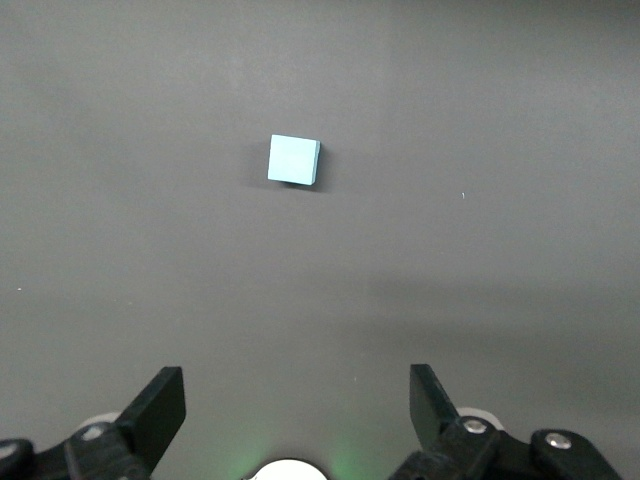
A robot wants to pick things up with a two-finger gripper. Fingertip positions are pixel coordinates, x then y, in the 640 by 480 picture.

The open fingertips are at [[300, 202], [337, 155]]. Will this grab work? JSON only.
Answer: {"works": false, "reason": "slips"}

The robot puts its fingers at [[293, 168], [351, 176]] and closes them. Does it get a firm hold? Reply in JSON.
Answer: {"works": false, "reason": "finger_hits_object"}

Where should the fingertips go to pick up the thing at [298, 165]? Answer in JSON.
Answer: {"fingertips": [[266, 156], [323, 164]]}

